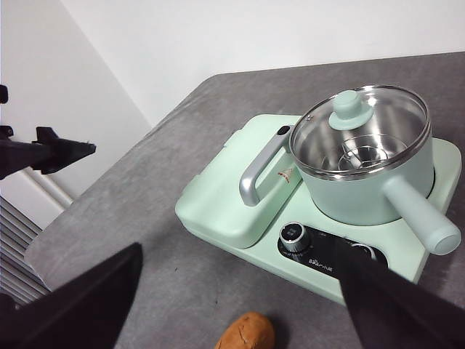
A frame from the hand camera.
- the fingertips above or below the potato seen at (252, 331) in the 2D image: Above
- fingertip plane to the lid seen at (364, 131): 26.7 cm
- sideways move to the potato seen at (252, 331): 1.5 cm right
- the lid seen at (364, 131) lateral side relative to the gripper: Right
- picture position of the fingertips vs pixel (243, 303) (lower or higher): Higher
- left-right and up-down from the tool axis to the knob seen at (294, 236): 6.8 cm right, 14.5 cm down
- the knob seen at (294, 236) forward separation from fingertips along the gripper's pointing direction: 24.2 cm
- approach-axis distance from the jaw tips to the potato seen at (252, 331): 17.8 cm
